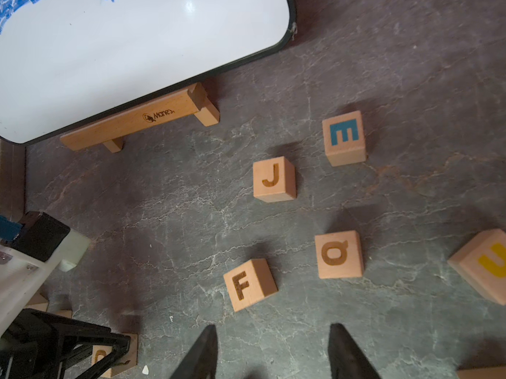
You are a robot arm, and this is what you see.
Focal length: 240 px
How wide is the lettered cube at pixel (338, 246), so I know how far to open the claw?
3.1 cm.
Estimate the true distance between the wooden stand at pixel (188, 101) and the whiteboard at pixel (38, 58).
15.2 cm.
